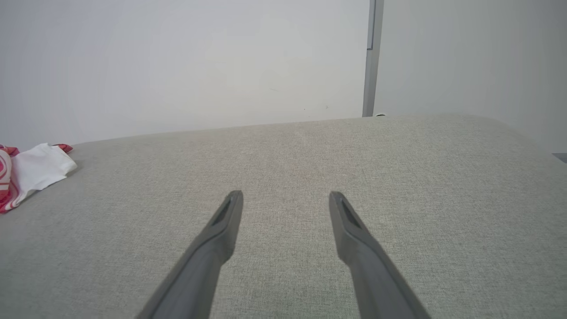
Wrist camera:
Camera distance of the point at (374, 122)? Answer: 0.413 m
Which is more close to camera, the point at (262, 32) or the point at (509, 136)? Answer: the point at (509, 136)
The point at (313, 57) or the point at (213, 183), which one's closer? Answer: the point at (213, 183)
Judging from the image, how far is the point at (509, 136) from the point at (313, 57)? Answer: 0.435 m
What's the depth of the point at (149, 25) in this frame? Answer: 0.558 m
Distance of the point at (229, 19) from the lens? Answer: 0.541 m
